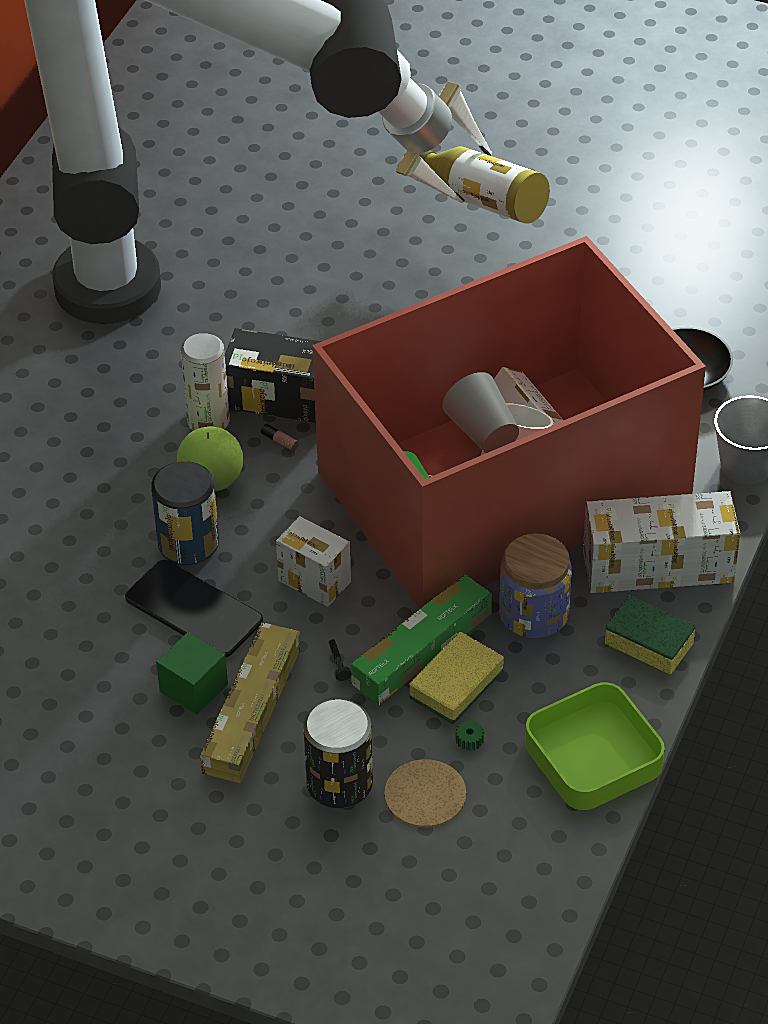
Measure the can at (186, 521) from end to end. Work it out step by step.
Real size: about 12.4 cm
Edges: (180, 462), (191, 563)
Size in pixels = sqrt((191 - 180)^2 + (563 - 462)^2) = 102 px
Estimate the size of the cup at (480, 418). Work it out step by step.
Real size: about 9.0 cm
Edges: (461, 380), (496, 448)
Size in pixels = sqrt((496 - 461)^2 + (448 - 380)^2) = 76 px
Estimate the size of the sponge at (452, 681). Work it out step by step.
Real size: about 10.3 cm
Edges: (427, 708), (486, 646)
Size in pixels = sqrt((486 - 427)^2 + (708 - 646)^2) = 86 px
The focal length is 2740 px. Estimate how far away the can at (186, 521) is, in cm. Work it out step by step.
Depth = focal length * real size / size in pixels = 2740 * 12.4 / 102 = 333.1 cm
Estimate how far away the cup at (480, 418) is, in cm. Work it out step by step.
Depth = focal length * real size / size in pixels = 2740 * 9.0 / 76 = 324.5 cm
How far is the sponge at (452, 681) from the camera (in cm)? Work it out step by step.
Depth = focal length * real size / size in pixels = 2740 * 10.3 / 86 = 328.2 cm
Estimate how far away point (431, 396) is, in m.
3.378
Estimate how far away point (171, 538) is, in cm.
324.5
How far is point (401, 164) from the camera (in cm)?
342.0
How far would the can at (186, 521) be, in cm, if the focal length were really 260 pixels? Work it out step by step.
Depth = focal length * real size / size in pixels = 260 * 12.4 / 102 = 31.6 cm
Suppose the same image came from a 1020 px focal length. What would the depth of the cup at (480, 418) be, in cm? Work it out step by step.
Depth = focal length * real size / size in pixels = 1020 * 9.0 / 76 = 120.8 cm
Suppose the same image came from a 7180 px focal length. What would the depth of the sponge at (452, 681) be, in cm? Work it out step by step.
Depth = focal length * real size / size in pixels = 7180 * 10.3 / 86 = 859.9 cm
